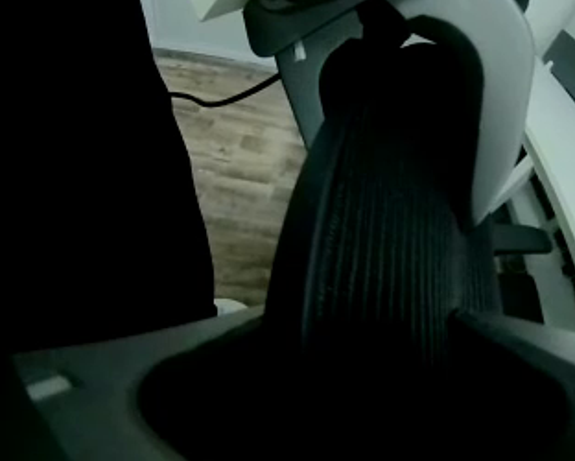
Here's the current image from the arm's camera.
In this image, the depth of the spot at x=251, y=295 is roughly 1.2 meters.
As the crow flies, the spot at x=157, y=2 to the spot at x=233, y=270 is 1.8 meters.
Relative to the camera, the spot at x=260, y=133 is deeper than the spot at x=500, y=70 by 1.5 meters.
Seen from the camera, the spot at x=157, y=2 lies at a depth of 1.5 meters.
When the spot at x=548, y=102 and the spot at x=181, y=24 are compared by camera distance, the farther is the spot at x=181, y=24.
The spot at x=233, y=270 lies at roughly 1.2 meters from the camera.
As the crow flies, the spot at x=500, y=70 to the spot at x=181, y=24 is 2.2 meters.
